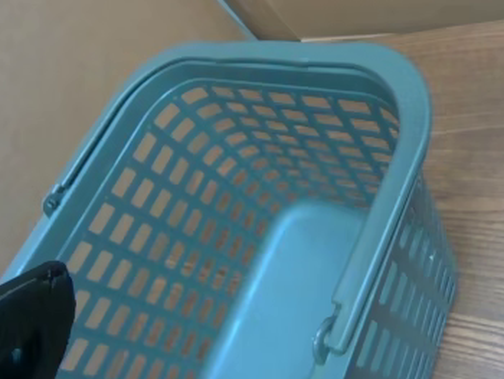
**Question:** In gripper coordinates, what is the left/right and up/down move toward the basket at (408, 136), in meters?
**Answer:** 0.053 meters right, 0.044 meters down

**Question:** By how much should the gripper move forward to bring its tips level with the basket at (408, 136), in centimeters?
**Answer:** 15.0 centimeters

